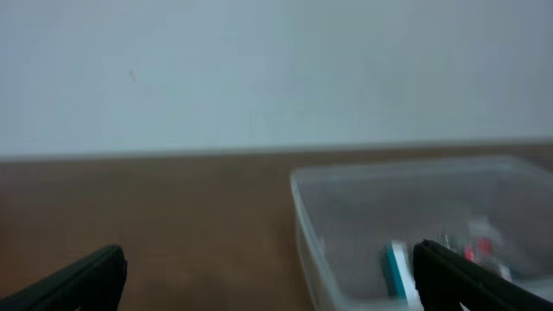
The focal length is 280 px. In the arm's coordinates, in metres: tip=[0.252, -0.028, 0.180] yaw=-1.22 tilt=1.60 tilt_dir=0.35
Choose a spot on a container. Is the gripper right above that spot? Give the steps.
Container: pixel (367, 206)
Spot straight below the gripper: below the image
Offset right in the image ≈ 0.121 m
Offset up in the image ≈ 0.239 m
Image right, in the arm's axes = (cos(yaw), sin(yaw)) = (cos(-1.22), sin(-1.22)) = (0.344, -0.939)
Image up, in the arm's axes = (-sin(yaw), cos(yaw)) = (0.939, 0.344)
Move = offset right × image right + offset up × image up = 0.121 × (0.344, -0.939) + 0.239 × (0.939, 0.344) = (0.266, -0.031) m
Goal = tip + move = (0.252, -0.028) + (0.266, -0.031) = (0.518, -0.059) m
Length of the move = √(0.266² + (-0.031)²) = 0.268 m
Lined up (within 0.02 m)? 0.268 ≥ 0.02, so no
